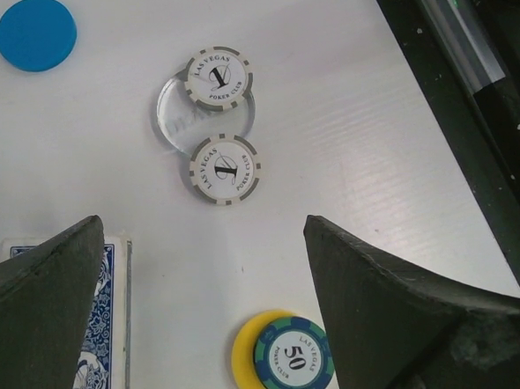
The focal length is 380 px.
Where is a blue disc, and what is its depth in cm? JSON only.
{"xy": [36, 28], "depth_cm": 24.0}
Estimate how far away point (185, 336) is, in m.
0.204
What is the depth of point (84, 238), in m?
0.123
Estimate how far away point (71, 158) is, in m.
0.226
